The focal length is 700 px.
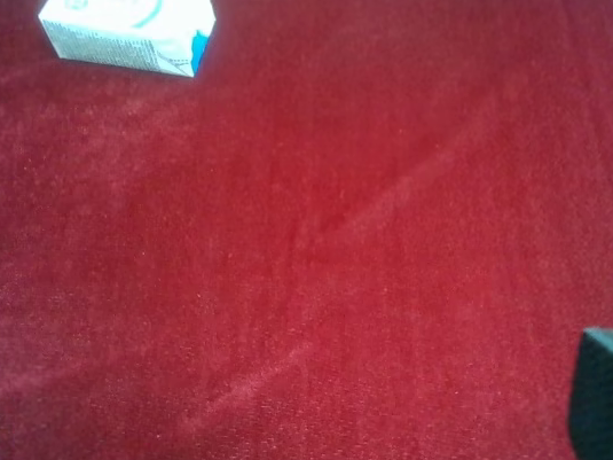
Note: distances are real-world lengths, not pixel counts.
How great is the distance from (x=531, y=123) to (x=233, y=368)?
257 mm

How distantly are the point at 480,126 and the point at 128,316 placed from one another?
0.844ft

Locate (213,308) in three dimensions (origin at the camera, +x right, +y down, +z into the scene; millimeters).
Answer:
(-53, 44, 400)

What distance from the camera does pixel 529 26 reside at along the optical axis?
52.6 centimetres

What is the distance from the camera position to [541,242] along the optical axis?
417 millimetres

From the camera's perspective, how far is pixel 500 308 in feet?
1.292

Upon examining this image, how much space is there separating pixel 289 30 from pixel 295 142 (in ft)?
0.368

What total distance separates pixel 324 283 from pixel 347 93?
15.5cm

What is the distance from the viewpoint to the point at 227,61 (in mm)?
516

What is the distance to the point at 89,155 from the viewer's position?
0.468 metres

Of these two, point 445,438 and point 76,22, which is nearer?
point 445,438

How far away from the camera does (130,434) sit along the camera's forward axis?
36.0 centimetres

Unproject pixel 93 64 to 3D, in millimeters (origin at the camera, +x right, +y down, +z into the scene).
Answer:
(-154, -119, 518)

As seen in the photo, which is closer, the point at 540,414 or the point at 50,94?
the point at 540,414

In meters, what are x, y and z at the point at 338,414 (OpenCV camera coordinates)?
(0.017, 0.095, 0.362)

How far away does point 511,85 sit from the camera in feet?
1.617

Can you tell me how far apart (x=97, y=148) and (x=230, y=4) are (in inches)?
6.54

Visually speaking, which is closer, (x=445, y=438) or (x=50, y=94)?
(x=445, y=438)

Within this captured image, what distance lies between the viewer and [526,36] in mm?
521

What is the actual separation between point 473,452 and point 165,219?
22.5 centimetres

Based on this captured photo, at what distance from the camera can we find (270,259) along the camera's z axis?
41.7cm
